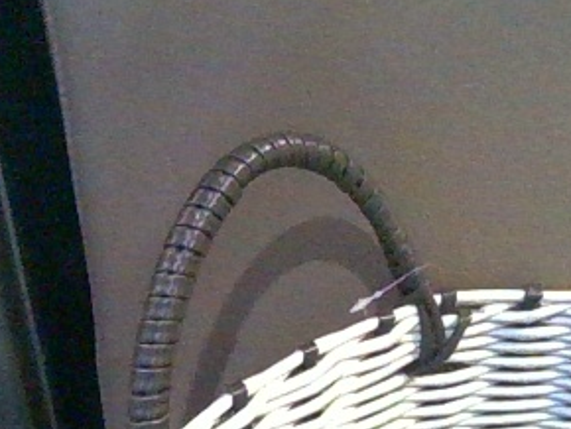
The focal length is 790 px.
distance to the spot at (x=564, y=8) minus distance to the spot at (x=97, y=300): -52 millimeters
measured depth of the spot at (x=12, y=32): 283 millimeters
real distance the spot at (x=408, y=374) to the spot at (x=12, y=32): 195 millimeters
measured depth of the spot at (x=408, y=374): 304 millimeters
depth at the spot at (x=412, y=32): 280 millimeters
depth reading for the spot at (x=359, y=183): 276 millimeters
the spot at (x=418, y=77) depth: 287 millimeters
